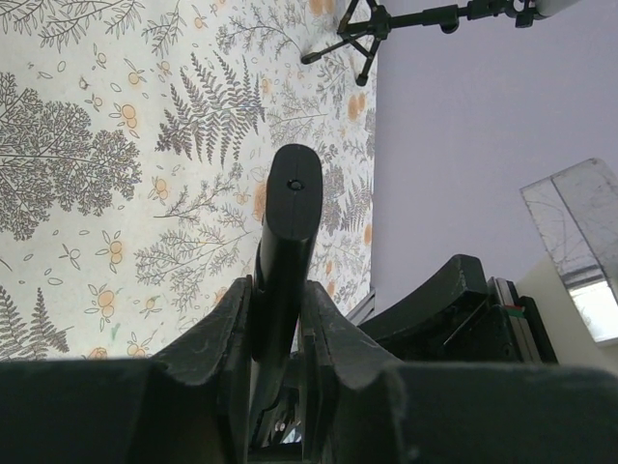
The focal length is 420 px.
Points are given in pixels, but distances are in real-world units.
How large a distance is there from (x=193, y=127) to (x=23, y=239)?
0.16 meters

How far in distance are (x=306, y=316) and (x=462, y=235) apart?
70.8 centimetres

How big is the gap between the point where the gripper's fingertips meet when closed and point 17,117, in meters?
0.19

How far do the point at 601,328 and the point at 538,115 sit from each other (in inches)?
25.79

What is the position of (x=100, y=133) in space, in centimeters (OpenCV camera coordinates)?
(-13.8, -6.5, 26.8)

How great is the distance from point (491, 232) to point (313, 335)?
28.15 inches

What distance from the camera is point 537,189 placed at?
12.7cm

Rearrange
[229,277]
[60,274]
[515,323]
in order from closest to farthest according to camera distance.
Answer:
[515,323], [60,274], [229,277]

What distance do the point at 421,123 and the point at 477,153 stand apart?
10.9 cm

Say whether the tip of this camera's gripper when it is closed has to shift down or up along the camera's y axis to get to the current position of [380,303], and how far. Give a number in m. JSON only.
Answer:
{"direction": "down", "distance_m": 0.125}

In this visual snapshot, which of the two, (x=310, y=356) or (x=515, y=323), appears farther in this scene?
(x=515, y=323)

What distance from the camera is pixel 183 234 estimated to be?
0.35 meters

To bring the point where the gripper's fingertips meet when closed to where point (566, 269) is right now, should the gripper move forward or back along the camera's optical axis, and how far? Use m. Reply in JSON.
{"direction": "back", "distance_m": 0.040}

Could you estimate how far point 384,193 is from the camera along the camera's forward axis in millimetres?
803

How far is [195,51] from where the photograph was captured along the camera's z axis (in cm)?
33.8

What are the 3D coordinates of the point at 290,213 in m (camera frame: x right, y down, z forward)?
(-0.005, -0.005, 0.105)

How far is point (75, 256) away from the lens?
0.26 metres

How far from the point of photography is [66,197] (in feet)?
0.82

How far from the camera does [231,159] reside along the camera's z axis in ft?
1.29

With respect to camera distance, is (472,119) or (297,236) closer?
(297,236)

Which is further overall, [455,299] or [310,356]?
[455,299]

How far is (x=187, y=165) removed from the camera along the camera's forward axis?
0.34m

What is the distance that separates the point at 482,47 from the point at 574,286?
27.04 inches

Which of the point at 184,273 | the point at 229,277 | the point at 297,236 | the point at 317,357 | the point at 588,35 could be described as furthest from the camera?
the point at 588,35

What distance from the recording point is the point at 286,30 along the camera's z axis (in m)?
0.46

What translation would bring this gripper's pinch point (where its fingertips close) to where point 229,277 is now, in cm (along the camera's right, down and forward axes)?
(-7.0, 2.5, 26.2)

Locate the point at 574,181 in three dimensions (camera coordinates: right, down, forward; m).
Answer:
(0.075, -0.014, 0.122)
